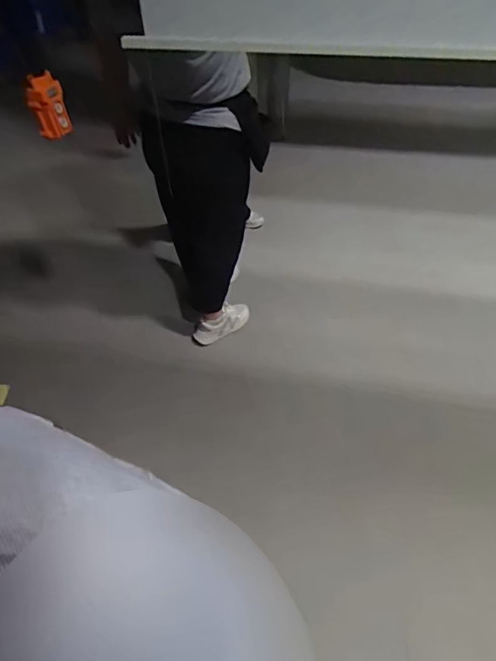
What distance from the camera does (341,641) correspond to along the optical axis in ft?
4.717

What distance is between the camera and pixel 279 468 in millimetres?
1605

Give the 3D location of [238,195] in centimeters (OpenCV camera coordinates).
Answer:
(-3.1, -45.1, 157.2)

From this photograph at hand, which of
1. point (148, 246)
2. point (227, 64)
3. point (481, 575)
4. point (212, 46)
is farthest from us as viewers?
point (148, 246)

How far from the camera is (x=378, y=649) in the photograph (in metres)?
1.415

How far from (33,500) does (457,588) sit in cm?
163.9

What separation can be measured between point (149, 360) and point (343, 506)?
0.891m

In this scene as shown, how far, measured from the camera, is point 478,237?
6.737ft

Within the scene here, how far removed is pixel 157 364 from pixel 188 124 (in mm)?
894

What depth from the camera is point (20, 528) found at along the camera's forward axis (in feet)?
0.456

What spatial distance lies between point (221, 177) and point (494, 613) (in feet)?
5.134

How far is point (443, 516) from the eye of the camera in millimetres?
1481

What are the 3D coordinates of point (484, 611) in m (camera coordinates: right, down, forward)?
(0.703, 0.834, 1.389)

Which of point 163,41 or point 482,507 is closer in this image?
point 163,41

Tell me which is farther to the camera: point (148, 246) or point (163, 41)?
point (148, 246)

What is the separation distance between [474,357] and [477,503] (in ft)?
1.870

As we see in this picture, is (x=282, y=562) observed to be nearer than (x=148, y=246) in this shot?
Yes

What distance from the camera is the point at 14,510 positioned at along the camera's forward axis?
14.1 centimetres

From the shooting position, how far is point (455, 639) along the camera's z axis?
54.50 inches

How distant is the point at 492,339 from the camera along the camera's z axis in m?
1.794

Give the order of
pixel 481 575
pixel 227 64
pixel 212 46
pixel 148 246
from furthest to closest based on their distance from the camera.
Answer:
pixel 148 246 → pixel 481 575 → pixel 227 64 → pixel 212 46

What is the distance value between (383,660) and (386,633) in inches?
2.73

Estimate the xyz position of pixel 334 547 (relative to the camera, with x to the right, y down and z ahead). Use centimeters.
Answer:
(28.3, 70.9, 153.3)
